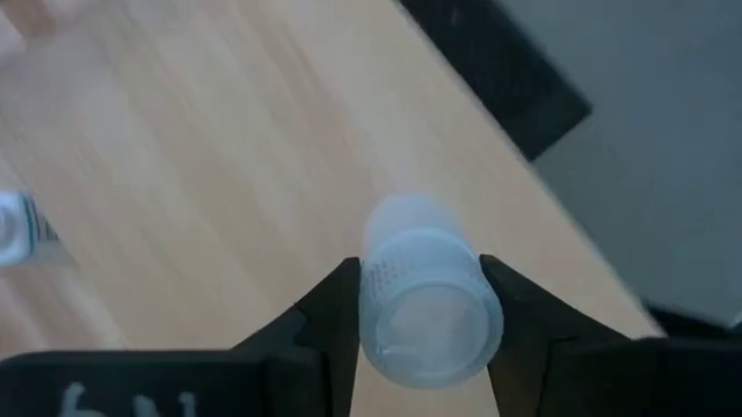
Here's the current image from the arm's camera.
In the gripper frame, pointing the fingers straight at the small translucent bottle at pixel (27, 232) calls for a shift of 255 mm left and 51 mm down.
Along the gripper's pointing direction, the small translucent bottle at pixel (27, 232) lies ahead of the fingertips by 144 mm.
